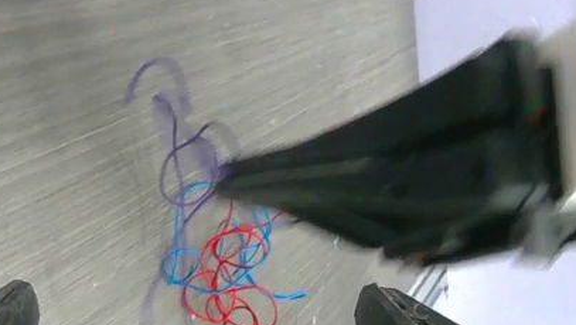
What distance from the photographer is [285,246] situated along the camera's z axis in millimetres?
518

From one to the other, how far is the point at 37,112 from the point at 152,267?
124 mm

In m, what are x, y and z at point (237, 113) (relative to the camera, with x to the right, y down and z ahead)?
(-0.039, -0.035, 0.455)

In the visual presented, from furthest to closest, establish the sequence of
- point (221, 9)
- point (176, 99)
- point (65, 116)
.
point (221, 9) → point (176, 99) → point (65, 116)

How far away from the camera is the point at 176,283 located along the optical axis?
390mm

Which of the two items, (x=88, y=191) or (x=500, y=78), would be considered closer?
(x=500, y=78)

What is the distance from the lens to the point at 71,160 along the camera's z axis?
31.7cm

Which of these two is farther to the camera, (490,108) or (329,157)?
(329,157)

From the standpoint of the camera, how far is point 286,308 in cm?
52.1

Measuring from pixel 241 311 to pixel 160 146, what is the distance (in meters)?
0.154

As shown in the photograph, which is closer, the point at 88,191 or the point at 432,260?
the point at 432,260

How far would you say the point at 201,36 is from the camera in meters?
0.418

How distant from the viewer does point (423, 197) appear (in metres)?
0.221

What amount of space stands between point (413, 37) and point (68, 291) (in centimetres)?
59.8

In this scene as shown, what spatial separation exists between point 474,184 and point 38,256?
21.1 centimetres

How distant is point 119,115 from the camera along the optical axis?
349 mm

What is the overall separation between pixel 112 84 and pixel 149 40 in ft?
0.142

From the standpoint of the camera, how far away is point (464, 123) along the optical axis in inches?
8.54

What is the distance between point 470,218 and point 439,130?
32 millimetres

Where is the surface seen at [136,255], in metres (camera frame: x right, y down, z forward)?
(-0.092, 0.056, 0.360)

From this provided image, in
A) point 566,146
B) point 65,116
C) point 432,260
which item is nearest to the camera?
point 566,146

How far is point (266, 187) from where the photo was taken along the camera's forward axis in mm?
253

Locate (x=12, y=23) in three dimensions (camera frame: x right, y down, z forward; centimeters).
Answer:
(-13.3, -6.7, 28.7)
